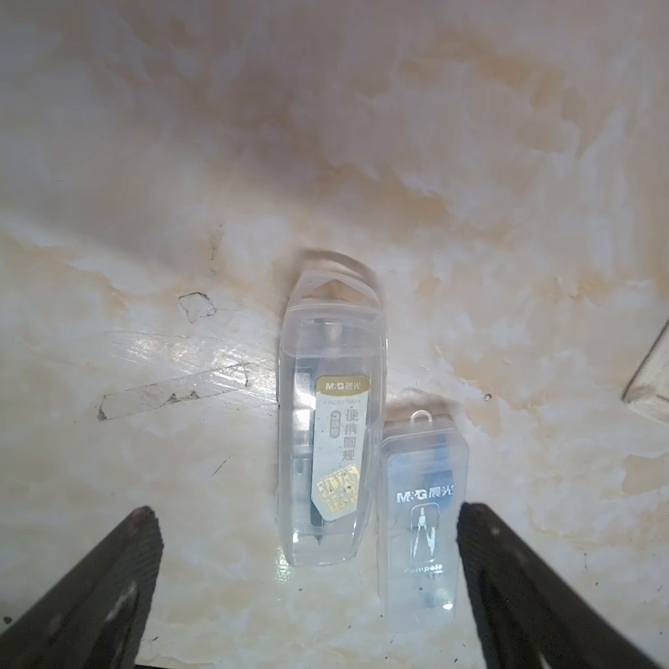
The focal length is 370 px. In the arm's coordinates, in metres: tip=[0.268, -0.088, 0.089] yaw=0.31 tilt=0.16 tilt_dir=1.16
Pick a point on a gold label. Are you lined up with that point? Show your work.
Gold label: pixel (330, 446)
Spot straight below the gripper: (287, 397)
Offset right in the picture ≈ 0.018 m
Offset up in the picture ≈ -0.023 m
Picture right, in the arm's axes = (cos(yaw), sin(yaw)) = (cos(0.31), sin(0.31)) = (0.952, 0.305)
Picture up, in the arm's axes = (-sin(yaw), cos(yaw)) = (-0.305, 0.952)
Move = offset right · picture right + offset up · picture up = 0.018 · (0.952, 0.305) + (-0.023) · (-0.305, 0.952) = (0.024, -0.016) m
New position = tip + move = (0.268, -0.088) + (0.024, -0.016) = (0.292, -0.104) m
Length of the move = √(0.024² + (-0.016)²) = 0.029 m
Lined up (within 0.02 m)? 0.029 ≥ 0.02, so no
